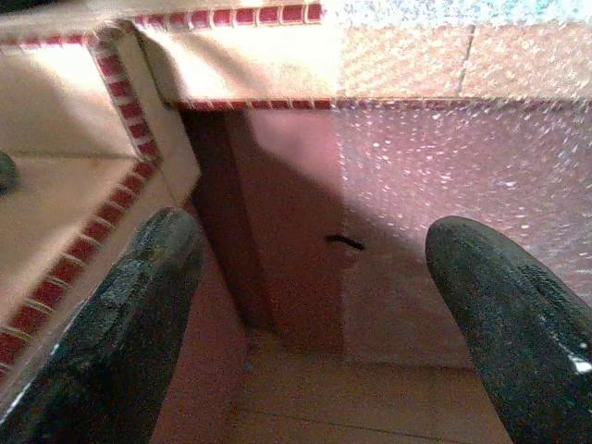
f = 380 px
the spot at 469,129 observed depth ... 31.2cm.
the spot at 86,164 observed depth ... 36.9cm.
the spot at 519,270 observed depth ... 7.1cm.
